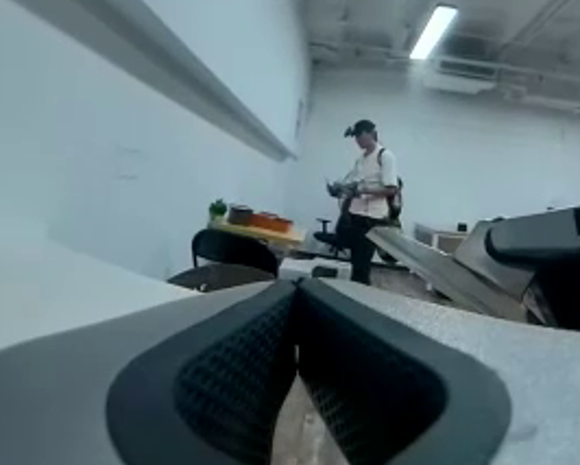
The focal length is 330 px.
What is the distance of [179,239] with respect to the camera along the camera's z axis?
1.837 m

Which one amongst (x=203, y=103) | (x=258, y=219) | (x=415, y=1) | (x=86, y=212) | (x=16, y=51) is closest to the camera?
(x=16, y=51)

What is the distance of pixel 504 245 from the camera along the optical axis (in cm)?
21.5

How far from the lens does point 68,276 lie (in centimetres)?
71.3

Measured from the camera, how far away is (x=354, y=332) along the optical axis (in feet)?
0.306

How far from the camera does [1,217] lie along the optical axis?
0.714m

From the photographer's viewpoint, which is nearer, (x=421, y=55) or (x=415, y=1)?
(x=415, y=1)

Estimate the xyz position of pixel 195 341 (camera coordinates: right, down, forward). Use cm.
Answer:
(-2.3, 2.7, 8.2)

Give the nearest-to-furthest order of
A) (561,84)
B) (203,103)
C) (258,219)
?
(203,103) → (258,219) → (561,84)

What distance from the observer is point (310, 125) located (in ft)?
15.769

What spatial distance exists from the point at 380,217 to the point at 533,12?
3297 mm

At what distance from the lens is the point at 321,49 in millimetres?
4368

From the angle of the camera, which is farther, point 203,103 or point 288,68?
point 288,68

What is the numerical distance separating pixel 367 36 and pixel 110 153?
4.260 m

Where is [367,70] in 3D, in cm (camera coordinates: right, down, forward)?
(124.3, -247.9, 464.1)

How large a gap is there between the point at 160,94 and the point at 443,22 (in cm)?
302.8

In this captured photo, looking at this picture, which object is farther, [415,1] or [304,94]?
[304,94]

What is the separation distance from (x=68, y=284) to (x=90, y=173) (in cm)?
49.8

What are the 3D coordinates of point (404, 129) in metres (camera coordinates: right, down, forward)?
(1.766, -1.490, 4.691)

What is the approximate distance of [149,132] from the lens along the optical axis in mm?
1283

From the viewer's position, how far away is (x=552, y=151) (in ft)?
14.723

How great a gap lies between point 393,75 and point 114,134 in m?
4.706

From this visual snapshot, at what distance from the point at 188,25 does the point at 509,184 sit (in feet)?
17.168
